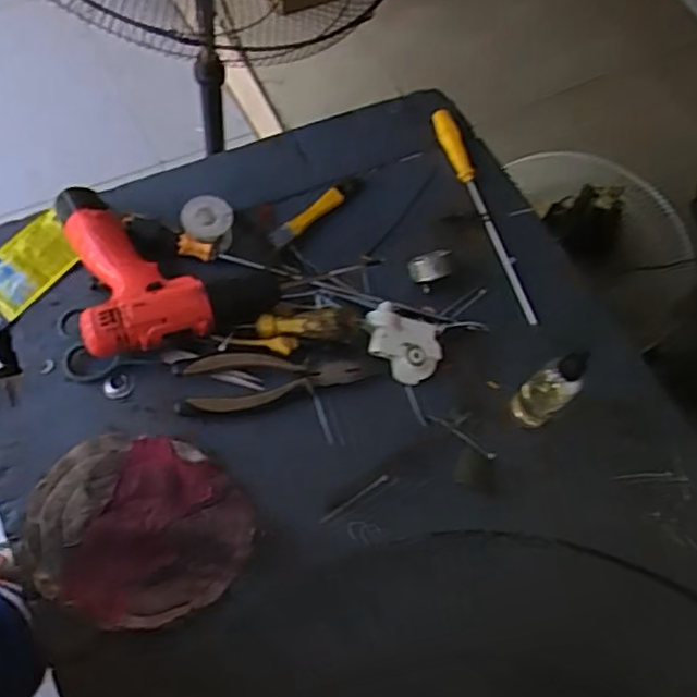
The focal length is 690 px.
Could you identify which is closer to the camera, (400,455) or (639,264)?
(400,455)

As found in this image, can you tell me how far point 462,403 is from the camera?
0.70 m

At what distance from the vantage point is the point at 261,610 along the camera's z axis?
0.59 meters

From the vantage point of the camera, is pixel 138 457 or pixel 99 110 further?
pixel 99 110

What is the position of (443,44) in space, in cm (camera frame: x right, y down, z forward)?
(23.0, -73.4, 166.3)

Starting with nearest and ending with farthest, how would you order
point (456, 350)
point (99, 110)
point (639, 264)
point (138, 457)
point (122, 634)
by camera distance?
point (122, 634), point (138, 457), point (456, 350), point (639, 264), point (99, 110)

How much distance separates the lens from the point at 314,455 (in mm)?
661

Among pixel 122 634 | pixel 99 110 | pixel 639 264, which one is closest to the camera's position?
pixel 122 634

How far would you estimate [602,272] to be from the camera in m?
1.17

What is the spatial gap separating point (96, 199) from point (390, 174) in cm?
33.4

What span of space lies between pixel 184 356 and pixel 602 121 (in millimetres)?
1287

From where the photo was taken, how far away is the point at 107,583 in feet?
1.93

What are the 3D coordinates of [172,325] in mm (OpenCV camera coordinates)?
(-163, -22, 640)

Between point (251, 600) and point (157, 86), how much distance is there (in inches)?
54.91

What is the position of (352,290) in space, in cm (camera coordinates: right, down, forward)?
(0.4, -6.2, 73.4)

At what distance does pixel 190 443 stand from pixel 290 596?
6.54 inches

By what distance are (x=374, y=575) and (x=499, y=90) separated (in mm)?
1371

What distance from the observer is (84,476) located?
24.56 inches

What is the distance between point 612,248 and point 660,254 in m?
0.07

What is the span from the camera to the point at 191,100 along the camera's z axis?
1.63 metres

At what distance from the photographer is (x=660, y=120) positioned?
5.034ft

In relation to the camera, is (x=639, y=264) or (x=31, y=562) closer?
(x=31, y=562)

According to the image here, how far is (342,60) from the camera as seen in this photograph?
4.725 feet
